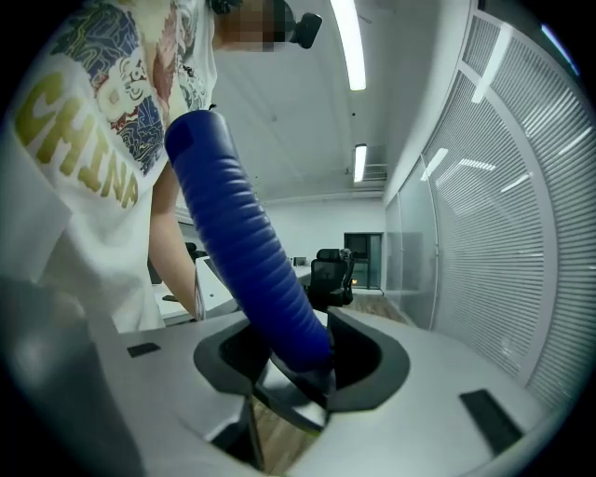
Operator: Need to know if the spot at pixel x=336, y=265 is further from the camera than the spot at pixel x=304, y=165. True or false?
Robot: false
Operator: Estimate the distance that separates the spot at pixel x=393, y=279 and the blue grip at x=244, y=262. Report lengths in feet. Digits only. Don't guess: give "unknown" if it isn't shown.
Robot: 12.0
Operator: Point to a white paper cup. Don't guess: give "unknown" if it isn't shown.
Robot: unknown
